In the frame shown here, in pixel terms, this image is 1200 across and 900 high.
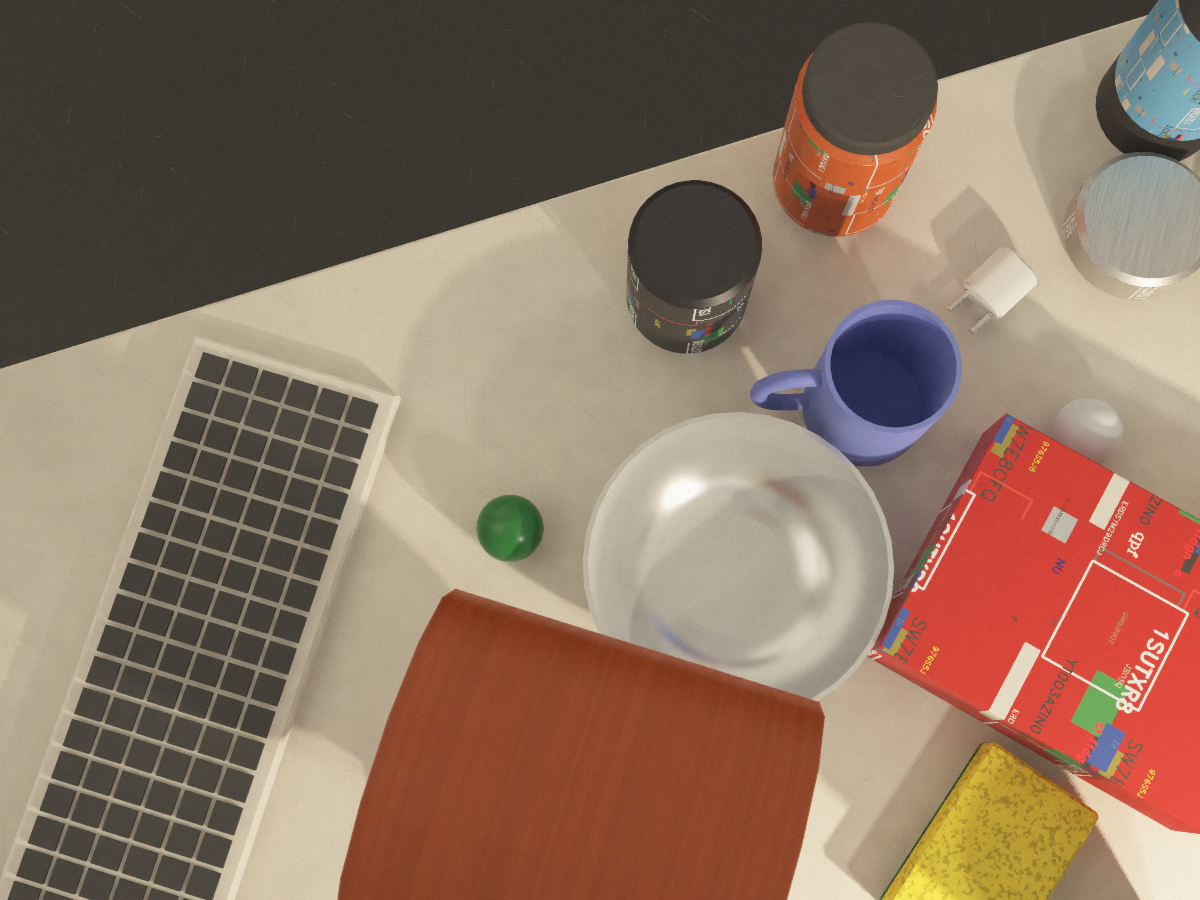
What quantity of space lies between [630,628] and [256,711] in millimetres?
221

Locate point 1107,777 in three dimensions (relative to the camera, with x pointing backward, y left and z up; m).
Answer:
(-0.883, -0.277, -0.179)

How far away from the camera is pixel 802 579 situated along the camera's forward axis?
958 millimetres

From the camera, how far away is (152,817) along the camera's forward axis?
0.92 m

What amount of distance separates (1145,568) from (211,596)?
1.753 ft

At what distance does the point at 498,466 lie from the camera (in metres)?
0.98

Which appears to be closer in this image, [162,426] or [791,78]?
[162,426]

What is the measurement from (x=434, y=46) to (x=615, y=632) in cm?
96.1

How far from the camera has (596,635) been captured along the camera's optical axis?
0.42 meters

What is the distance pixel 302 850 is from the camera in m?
0.94

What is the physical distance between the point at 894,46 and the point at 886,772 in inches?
16.19

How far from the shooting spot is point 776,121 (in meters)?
1.68

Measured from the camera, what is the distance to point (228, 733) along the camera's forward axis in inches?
36.69

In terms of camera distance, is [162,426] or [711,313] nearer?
[711,313]

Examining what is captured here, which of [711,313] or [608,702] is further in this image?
[711,313]

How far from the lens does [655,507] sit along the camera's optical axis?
37.68 inches

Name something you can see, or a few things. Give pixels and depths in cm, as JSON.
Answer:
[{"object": "mug", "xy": [875, 380], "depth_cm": 98.1}, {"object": "can", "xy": [691, 265], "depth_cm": 88.5}]

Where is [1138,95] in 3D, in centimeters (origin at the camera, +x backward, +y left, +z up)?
(-95.0, -31.6, 20.8)
